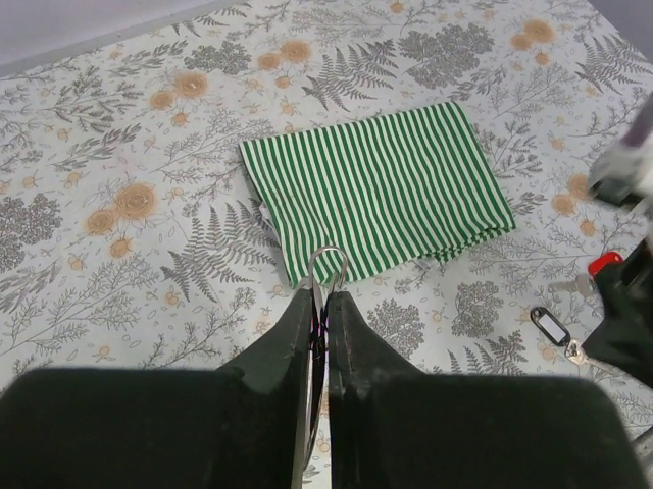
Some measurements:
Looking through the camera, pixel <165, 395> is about 3.2 centimeters away.
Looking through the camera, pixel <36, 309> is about 38.9 centimeters away.
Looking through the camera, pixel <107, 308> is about 39.5 centimeters away.
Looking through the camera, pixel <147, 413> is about 3.1 centimeters away.
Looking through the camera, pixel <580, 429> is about 3.1 centimeters away.
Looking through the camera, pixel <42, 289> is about 39.7 centimeters away.
